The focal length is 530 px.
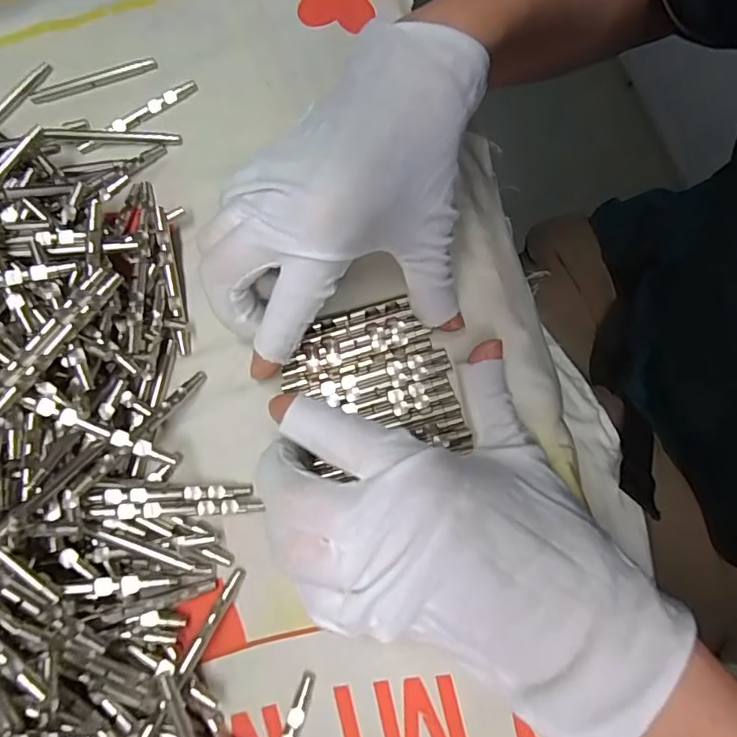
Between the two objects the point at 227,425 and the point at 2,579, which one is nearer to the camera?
the point at 2,579

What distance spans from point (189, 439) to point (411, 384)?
4.00 inches

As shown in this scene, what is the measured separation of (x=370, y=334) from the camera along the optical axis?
0.24 metres

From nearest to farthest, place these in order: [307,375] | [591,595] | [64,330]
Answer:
[591,595], [64,330], [307,375]

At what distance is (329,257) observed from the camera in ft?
0.62

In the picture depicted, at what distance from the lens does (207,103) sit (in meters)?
0.27

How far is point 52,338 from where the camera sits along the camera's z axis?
0.20 meters

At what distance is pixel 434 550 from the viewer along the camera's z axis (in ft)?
0.58

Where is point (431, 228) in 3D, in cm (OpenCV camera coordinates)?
(2.5, -5.6, 20.8)

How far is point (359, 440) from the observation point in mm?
192

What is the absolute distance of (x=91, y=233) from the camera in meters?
0.22

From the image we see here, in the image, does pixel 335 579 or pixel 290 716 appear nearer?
pixel 335 579

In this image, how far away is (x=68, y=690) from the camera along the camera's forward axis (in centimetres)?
20.0

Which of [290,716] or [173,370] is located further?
[173,370]

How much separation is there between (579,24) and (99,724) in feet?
1.17

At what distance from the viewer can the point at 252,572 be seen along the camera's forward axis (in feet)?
0.74

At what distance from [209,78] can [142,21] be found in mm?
52

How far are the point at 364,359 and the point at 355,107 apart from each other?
103 millimetres

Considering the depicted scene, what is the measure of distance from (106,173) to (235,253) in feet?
0.36

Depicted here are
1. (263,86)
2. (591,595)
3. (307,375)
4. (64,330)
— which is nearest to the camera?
(591,595)

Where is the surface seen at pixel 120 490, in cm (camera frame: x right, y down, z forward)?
(-10.0, 4.9, 21.7)

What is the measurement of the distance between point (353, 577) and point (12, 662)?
0.12 meters

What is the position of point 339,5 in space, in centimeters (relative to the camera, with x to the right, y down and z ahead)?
(-1.6, -19.6, 27.4)
